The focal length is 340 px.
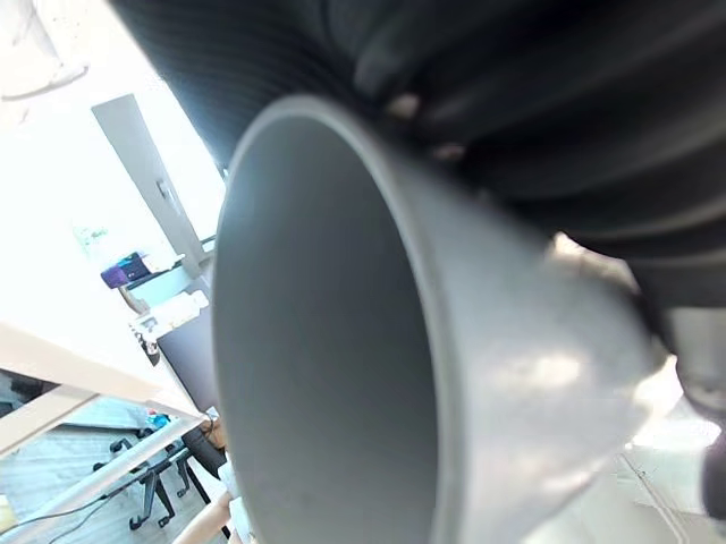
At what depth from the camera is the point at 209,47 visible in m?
0.07

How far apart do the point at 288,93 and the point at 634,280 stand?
0.08m

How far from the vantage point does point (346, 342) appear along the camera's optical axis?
0.11m

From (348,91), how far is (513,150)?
0.105 feet

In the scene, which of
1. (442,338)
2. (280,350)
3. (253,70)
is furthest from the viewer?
(280,350)

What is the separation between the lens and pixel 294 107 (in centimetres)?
6.6

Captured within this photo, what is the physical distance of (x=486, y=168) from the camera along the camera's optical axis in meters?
0.06

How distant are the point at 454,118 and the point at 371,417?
85mm

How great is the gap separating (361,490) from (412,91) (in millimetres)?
97

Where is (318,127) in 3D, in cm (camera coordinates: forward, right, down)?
(7.1, -1.1, -3.1)

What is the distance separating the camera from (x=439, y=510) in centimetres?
4.7

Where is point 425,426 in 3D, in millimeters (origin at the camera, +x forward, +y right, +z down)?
(105, 16, 46)

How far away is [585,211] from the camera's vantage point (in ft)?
0.20

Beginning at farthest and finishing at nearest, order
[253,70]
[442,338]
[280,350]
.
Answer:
[280,350], [253,70], [442,338]

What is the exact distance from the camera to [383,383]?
111 mm

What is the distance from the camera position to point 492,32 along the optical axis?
0.172ft

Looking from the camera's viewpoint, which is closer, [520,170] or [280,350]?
[520,170]

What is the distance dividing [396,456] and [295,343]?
4.5cm

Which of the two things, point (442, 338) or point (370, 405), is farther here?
point (370, 405)

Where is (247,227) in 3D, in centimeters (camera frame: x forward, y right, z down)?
(9.5, -3.5, -1.4)

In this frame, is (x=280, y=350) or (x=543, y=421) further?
(x=280, y=350)

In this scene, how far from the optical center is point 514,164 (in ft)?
0.20

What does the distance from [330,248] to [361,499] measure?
0.07 m
